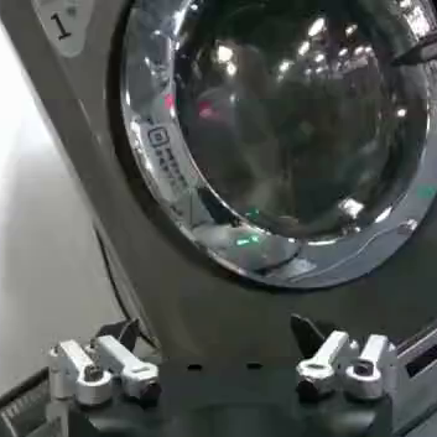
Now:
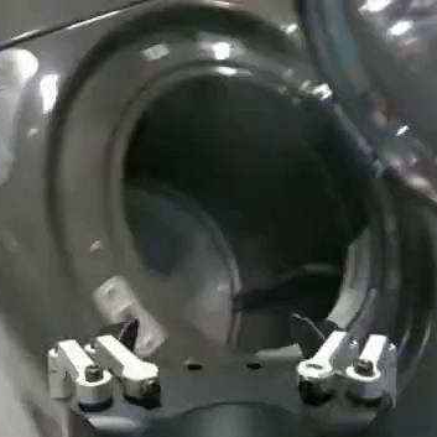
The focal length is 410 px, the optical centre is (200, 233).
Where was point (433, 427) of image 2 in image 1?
[371, 317]
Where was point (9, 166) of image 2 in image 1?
[85, 42]
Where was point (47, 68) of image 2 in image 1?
out of view
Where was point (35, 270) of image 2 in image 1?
[93, 123]
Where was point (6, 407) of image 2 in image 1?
[84, 230]
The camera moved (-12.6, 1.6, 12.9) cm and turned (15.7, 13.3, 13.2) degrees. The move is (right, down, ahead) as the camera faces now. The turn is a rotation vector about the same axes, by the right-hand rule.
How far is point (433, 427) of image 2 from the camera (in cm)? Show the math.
Same point in image 1: (371, 317)
Lens distortion: small
With the camera's turn undone = (371, 317) rotated by (-15.7, -13.3, -13.2) degrees = (304, 400)
Shift in x = 304 − 433 = -129 px
Pixels from centre = 304 − 200 = 104 px
Depth = (focal length × move right − pixels from centre × move ahead) / shift = (410 × (-12.6) − 104 × 12.9) / (-129) = (-5166 − 1341.6) / (-129) = -6507.6 / (-129) = 50.4 cm
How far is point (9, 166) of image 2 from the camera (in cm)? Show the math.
Same point in image 1: (85, 42)
Lens distortion: small
With the camera's turn undone = (85, 42) rotated by (-15.7, -13.3, -13.2) degrees = (-43, 195)
Shift in x = -43 − 9 = -52 px
Pixels from centre = -43 − 200 = -243 px
Depth = (focal length × move right − pixels from centre × move ahead) / shift = (410 × (-12.6) − (-243) × 12.9) / (-52) = (-5166 − (-3134.7)) / (-52) = -2031.3 / (-52) = 39.1 cm
